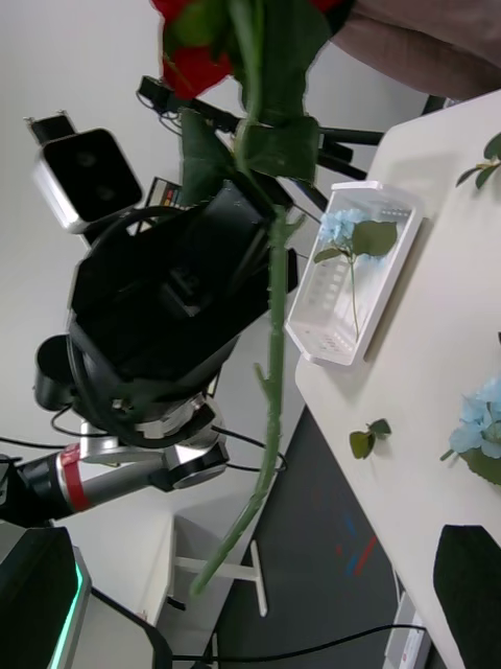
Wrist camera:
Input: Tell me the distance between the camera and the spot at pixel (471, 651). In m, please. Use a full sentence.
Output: From where the picture was taken, the spot at pixel (471, 651) is about 0.08 metres away.
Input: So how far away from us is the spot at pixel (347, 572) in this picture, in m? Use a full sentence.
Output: The z-distance from the camera to the spot at pixel (347, 572) is 1.99 metres.
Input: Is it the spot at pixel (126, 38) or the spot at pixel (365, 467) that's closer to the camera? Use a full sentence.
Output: Between the spot at pixel (126, 38) and the spot at pixel (365, 467), the one closer to the camera is the spot at pixel (365, 467).
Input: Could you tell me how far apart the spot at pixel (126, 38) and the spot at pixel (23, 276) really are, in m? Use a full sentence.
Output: A string stretched from the spot at pixel (126, 38) to the spot at pixel (23, 276) would measure 1.42 metres.
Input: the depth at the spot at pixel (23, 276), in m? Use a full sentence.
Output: The camera sees the spot at pixel (23, 276) at a depth of 2.38 metres.
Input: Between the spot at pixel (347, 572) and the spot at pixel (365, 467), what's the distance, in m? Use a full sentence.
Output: The estimated distance from the spot at pixel (365, 467) to the spot at pixel (347, 572) is 1.56 metres.
